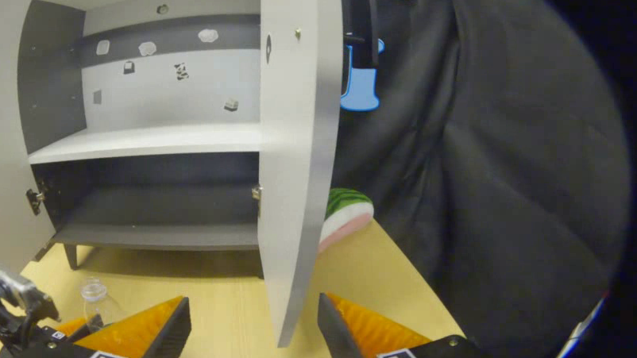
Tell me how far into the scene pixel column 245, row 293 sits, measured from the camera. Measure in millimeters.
It's about 447mm away.
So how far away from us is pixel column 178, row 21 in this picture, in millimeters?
I'd estimate 442mm.
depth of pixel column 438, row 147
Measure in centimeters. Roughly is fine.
90cm or so.
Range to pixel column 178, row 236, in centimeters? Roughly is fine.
Pixel column 178, row 236 sits about 45cm away.
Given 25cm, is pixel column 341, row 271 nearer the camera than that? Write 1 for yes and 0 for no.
0
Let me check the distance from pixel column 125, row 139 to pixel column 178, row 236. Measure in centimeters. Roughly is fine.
Around 25cm, point to point.
